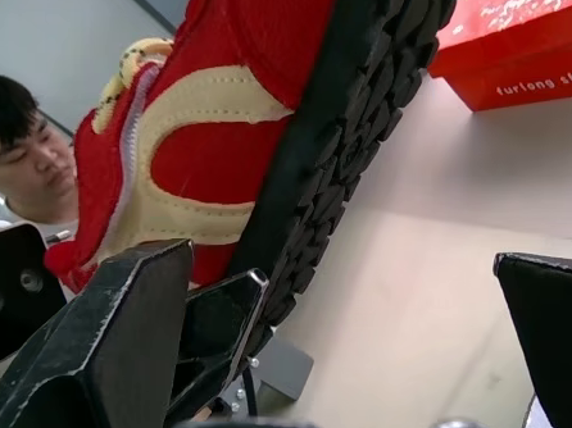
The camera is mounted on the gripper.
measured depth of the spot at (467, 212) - 422 mm
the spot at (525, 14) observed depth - 376 mm
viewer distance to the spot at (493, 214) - 396 mm
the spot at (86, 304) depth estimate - 68 mm
